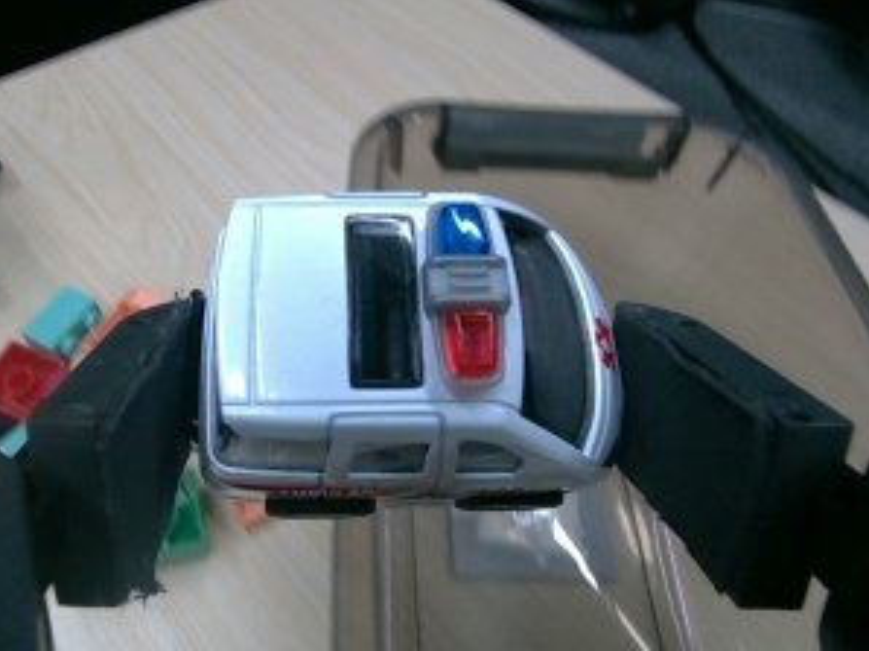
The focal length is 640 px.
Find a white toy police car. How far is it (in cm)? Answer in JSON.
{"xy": [412, 378], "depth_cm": 7.8}
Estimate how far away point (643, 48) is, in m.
1.593
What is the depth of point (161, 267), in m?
0.356
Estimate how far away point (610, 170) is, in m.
0.256
